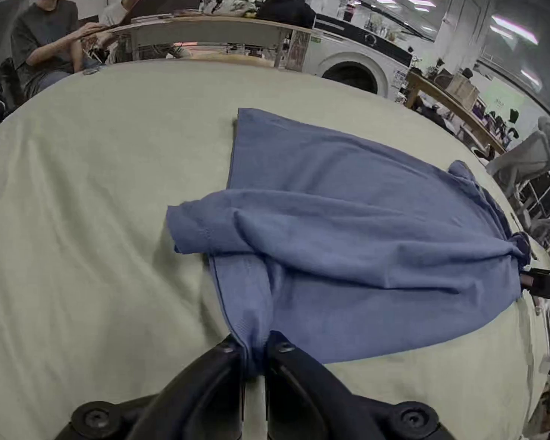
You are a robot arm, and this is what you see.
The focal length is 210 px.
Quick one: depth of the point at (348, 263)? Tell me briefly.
From the viewpoint of this photo, the point at (348, 263) is 166 millimeters away.
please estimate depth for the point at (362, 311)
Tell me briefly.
Relative to the camera, the point at (362, 311) sits at a depth of 153 millimeters.
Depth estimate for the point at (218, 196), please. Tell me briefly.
The point at (218, 196) lies at roughly 172 millimeters from the camera.
